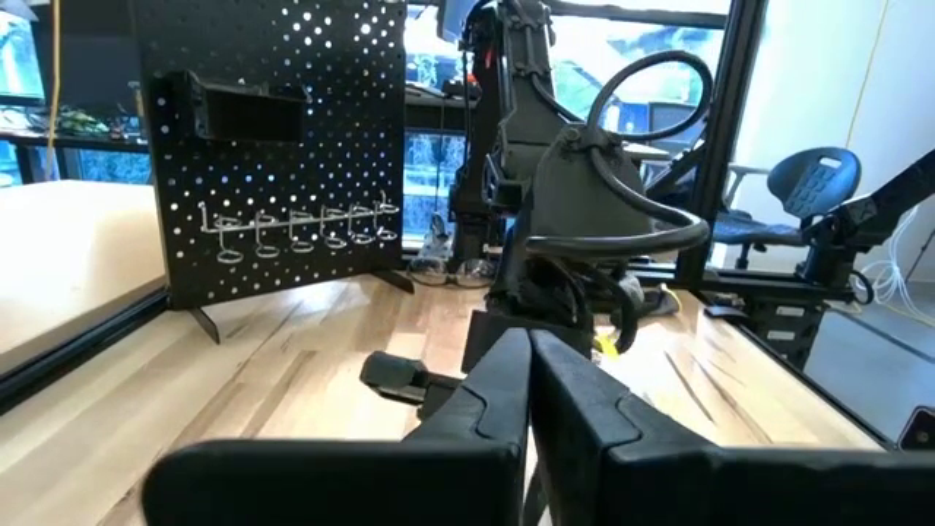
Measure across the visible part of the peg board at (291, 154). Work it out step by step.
Physical size ~ 28.3 cm
Edge pixels: (151, 154), (402, 154)
Apparent size = 402 - 151 = 251 px
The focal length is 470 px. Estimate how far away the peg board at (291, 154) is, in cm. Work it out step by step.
Distance = focal length * physical size / apparent size = 470 * 28.3 / 251 = 53.0 cm
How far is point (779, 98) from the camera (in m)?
2.832
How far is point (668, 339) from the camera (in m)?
0.586
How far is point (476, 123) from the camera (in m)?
0.602
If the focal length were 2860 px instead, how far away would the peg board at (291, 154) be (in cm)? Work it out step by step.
Distance = focal length * physical size / apparent size = 2860 * 28.3 / 251 = 322.5 cm
